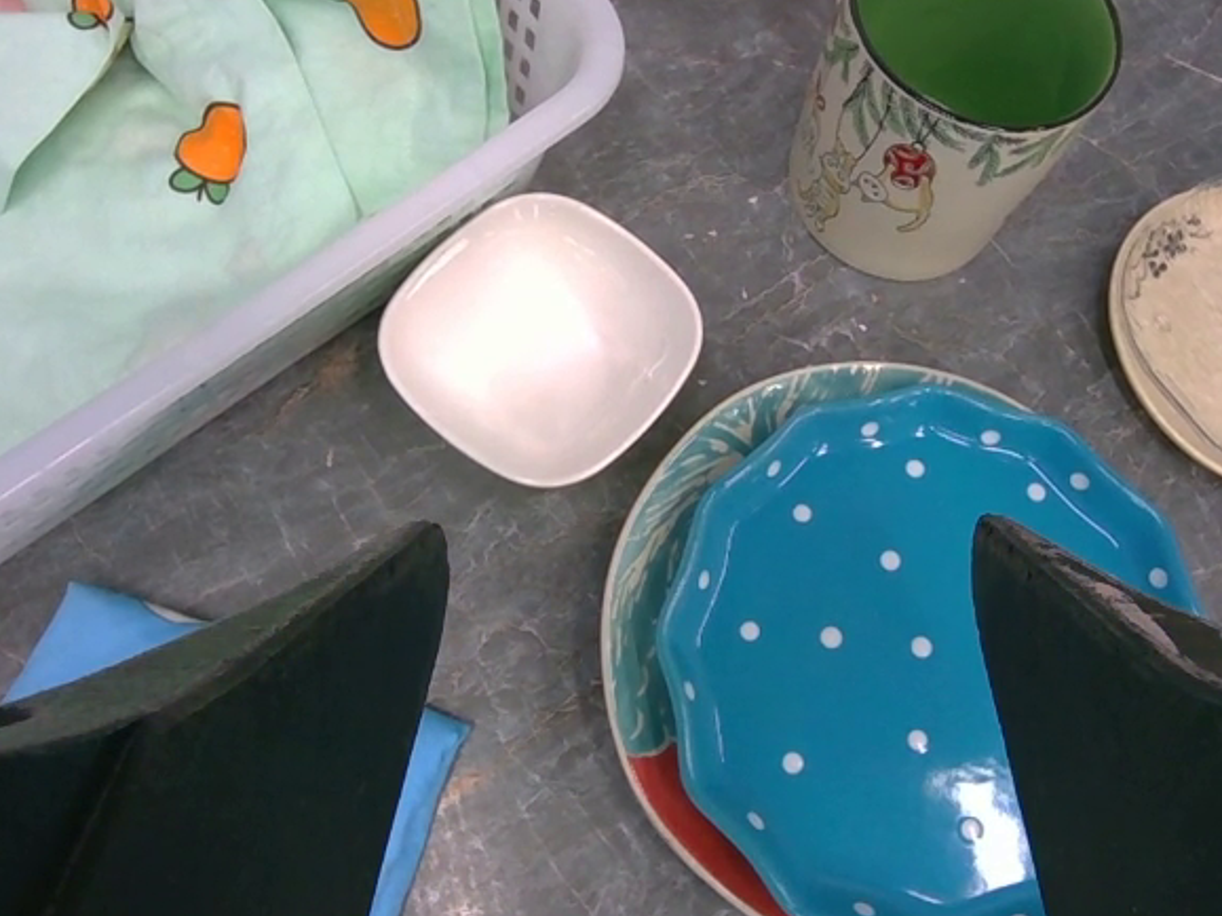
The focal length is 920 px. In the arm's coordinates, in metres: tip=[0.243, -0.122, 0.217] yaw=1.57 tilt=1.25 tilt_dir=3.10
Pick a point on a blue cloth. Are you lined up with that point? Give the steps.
Blue cloth: at (102, 630)
Spot straight below the gripper: (646, 665)
Offset right in the image ≈ -0.185 m
Offset up in the image ≈ 0.010 m
Image right, in the arm's axes = (cos(yaw), sin(yaw)) = (cos(1.57), sin(1.57)) = (0.001, 1.000)
Image up, in the arm's axes = (-sin(yaw), cos(yaw)) = (-1.000, 0.001)
Move = offset right * image right + offset up * image up = -0.185 * (0.001, 1.000) + 0.010 * (-1.000, 0.001) = (-0.010, -0.185) m
New position = tip + move = (0.243, -0.122) + (-0.010, -0.185) = (0.233, -0.307) m
Distance to move = sqrt((-0.010)^2 + (-0.185)^2) = 0.185 m
Lined up (within 0.02 m)? 0.185 >= 0.02, so no
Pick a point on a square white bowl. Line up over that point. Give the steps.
Square white bowl: at (543, 319)
Spot straight below the gripper: (646, 665)
Offset right in the image ≈ -0.043 m
Offset up in the image ≈ 0.130 m
Image right, in the arm's axes = (cos(yaw), sin(yaw)) = (cos(1.57), sin(1.57)) = (0.001, 1.000)
Image up, in the arm's axes = (-sin(yaw), cos(yaw)) = (-1.000, 0.001)
Move = offset right * image right + offset up * image up = -0.043 * (0.001, 1.000) + 0.130 * (-1.000, 0.001) = (-0.130, -0.043) m
New position = tip + move = (0.243, -0.122) + (-0.130, -0.043) = (0.113, -0.165) m
Distance to move = sqrt((-0.130)^2 + (-0.043)^2) = 0.137 m
Lined up before the move (within 0.02 m)? 0.137 >= 0.02, so no
